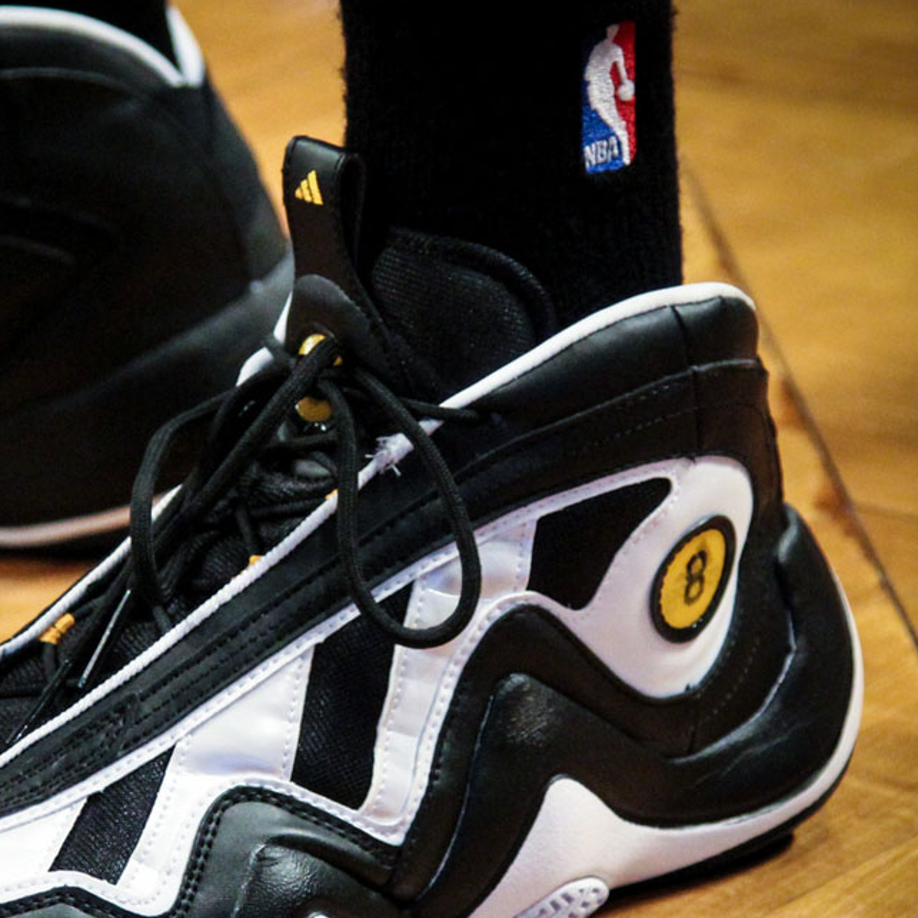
What's the camera depth reading for the shoe lace seen at (248, 509)? I need it in cm.
Answer:
62.2 cm
